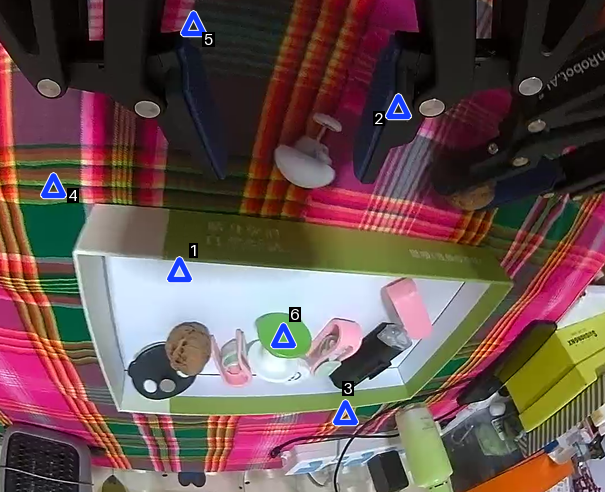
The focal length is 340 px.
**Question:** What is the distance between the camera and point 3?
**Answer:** About 33.9 cm.

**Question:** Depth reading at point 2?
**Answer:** About 7.9 cm.

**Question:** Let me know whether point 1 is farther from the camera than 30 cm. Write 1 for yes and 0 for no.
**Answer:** 0

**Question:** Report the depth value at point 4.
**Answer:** About 12.5 cm.

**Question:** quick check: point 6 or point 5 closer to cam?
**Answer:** Point 5.

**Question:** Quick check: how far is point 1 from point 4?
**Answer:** About 7.9 cm.

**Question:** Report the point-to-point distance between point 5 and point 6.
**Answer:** About 16.7 cm.

